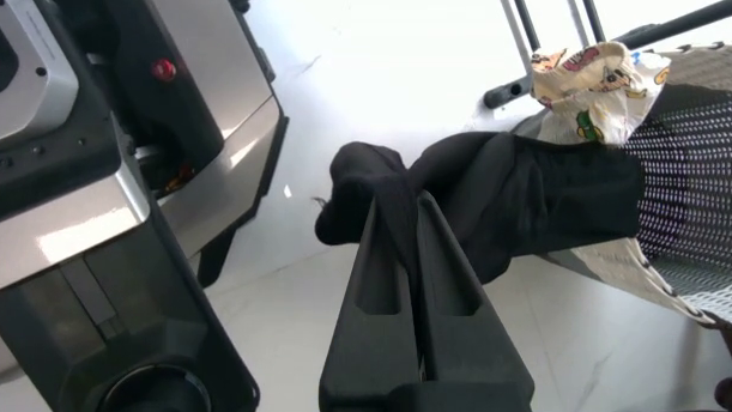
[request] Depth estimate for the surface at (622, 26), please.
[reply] 84.1 cm
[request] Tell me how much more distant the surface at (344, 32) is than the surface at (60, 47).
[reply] 44.0 cm
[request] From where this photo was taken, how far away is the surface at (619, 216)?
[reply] 38.5 cm
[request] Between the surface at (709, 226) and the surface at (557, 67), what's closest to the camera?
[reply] The surface at (557, 67)
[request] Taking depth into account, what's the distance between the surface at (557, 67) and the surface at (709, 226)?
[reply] 57.1 cm
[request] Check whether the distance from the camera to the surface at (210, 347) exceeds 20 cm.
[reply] Yep
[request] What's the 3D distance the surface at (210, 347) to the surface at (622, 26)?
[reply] 101.0 cm
